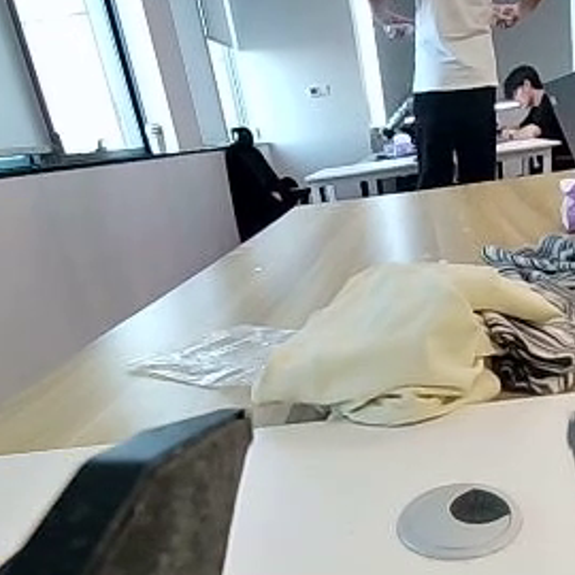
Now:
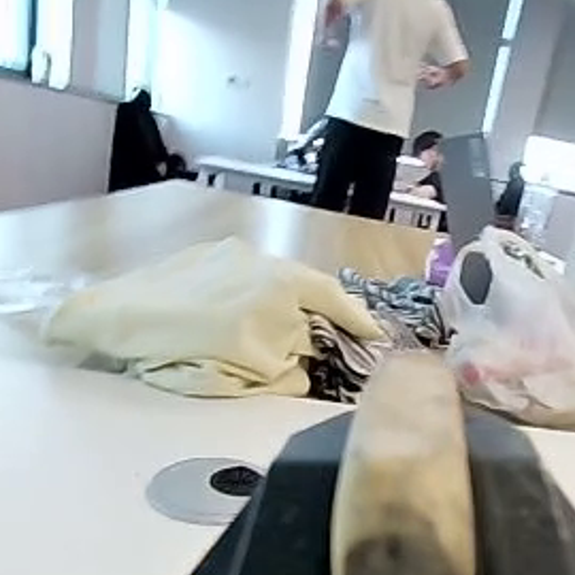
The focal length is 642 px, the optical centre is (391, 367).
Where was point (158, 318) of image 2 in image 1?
[345, 358]
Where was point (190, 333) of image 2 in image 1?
[383, 367]
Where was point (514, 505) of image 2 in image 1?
on the gripper
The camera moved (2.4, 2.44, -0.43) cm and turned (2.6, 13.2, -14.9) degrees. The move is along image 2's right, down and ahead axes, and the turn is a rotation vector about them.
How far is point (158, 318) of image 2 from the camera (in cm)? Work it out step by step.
Same point in image 1: (345, 358)
Lens distortion: small
With the camera's turn undone = (345, 358) rotated by (-2.6, -13.2, 14.9) degrees = (193, 355)
Disparity in y = 355 - 318 = 37 px
Pixels from centre = 355 - 367 = -12 px
Depth = (focal length * move down - pixels from centre * move ahead) / disparity = (642 * 2.44 - (-12) * (-0.43)) / 37 = (1566.48 - 5.16) / 37 = 1561.32 / 37 = 42.2 cm
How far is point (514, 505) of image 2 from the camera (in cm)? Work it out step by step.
Same point in image 1: it moves with the camera, so can't triangulate
Depth ≈ 6.3 cm
